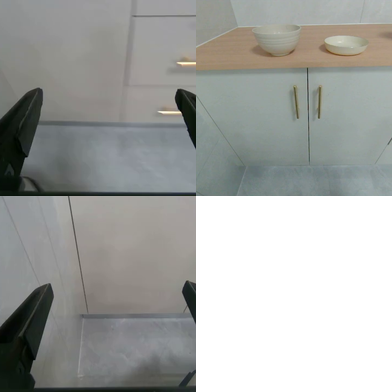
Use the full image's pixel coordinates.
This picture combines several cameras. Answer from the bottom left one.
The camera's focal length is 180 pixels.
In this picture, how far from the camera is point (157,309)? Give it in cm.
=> 69 centimeters
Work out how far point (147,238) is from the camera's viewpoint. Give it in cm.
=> 45 centimeters
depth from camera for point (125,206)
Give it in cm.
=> 39 centimeters
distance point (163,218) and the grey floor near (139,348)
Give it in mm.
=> 503 millimeters
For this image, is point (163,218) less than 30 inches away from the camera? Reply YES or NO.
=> YES
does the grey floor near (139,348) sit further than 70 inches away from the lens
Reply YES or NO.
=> NO
